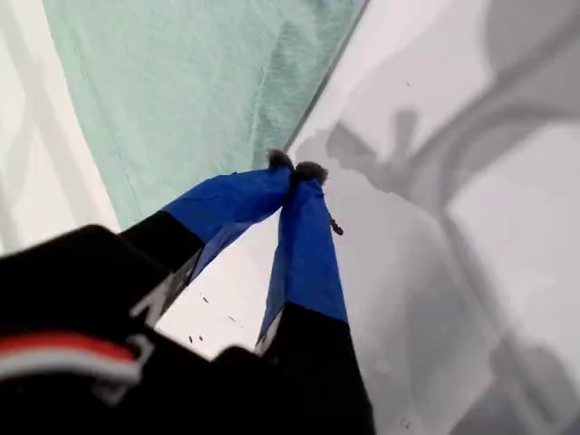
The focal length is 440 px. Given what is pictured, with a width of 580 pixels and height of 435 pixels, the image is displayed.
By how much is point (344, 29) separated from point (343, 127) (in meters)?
0.038

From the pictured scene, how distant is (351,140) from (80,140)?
0.844ft

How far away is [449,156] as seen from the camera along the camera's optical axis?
163 millimetres

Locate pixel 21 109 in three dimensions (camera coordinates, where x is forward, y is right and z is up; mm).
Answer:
(414, -245, 100)

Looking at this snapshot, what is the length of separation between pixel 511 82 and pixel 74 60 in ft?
1.011

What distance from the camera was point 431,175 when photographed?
0.169m

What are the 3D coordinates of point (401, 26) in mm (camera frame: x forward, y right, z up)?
(166, 42, 71)

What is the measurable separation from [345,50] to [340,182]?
0.180 feet

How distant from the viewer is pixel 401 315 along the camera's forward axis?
0.191 meters

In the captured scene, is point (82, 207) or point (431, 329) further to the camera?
point (82, 207)

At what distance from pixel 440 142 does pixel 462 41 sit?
0.035m

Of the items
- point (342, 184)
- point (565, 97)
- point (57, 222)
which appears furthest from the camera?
point (57, 222)

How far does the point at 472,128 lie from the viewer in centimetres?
15.6

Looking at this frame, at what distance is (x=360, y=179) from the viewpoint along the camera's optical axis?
19.0 centimetres

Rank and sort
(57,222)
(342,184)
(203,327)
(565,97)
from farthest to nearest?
(57,222), (203,327), (342,184), (565,97)

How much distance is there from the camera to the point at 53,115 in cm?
37.7

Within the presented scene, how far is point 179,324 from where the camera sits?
310mm

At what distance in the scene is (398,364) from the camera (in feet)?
0.643

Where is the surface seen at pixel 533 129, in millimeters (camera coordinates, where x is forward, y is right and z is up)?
(145, 79, 29)

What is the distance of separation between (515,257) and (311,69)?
0.111m

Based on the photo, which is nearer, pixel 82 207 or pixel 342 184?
pixel 342 184

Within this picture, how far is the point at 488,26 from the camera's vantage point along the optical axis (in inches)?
5.77

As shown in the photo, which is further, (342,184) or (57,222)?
(57,222)
